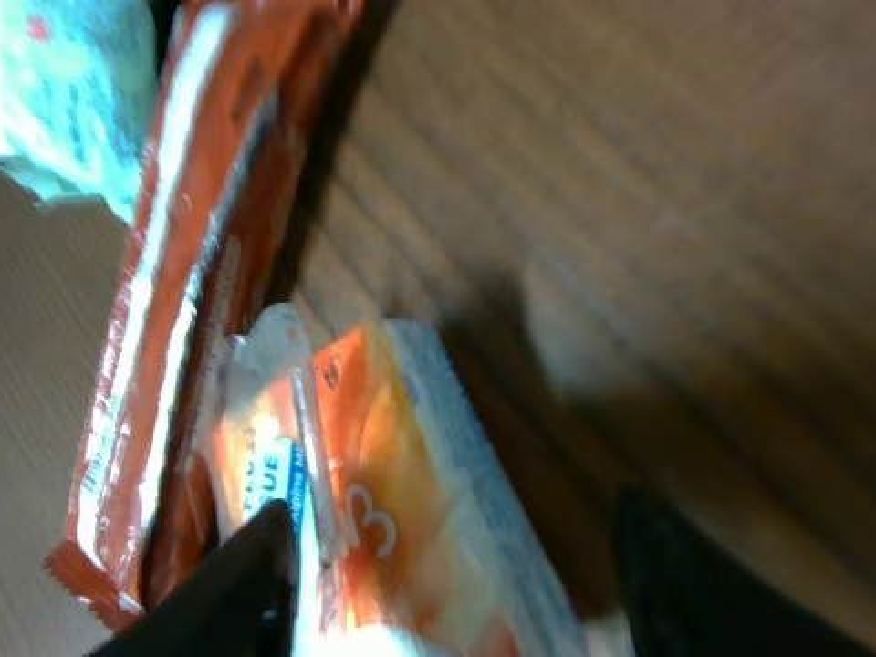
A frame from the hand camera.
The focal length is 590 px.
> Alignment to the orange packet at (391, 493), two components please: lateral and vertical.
left: 0.8 centimetres / up: 0.4 centimetres
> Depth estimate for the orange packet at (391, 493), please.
9.9 centimetres
